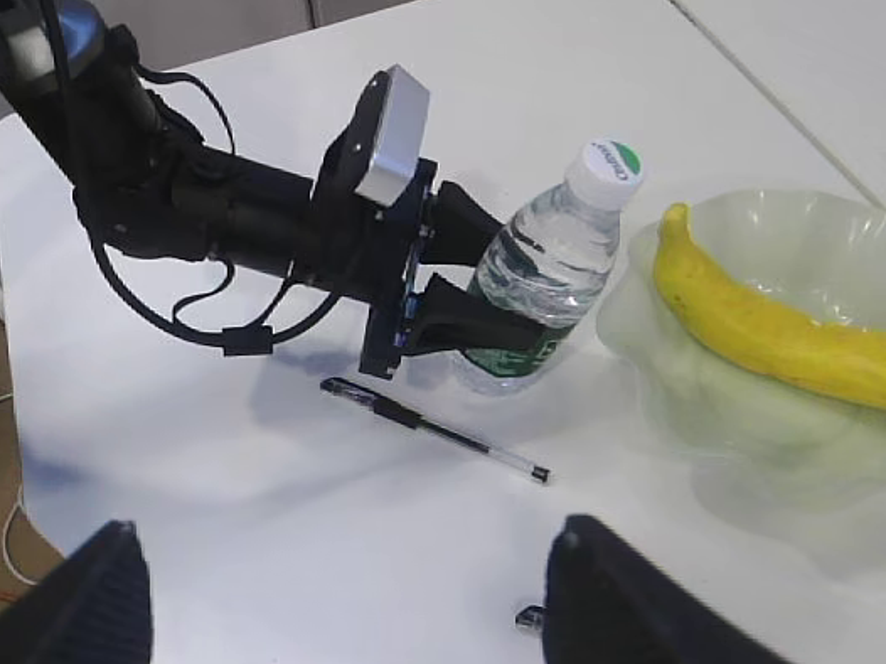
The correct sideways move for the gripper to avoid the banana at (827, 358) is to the left.
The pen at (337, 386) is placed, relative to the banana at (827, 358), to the left in this shot.
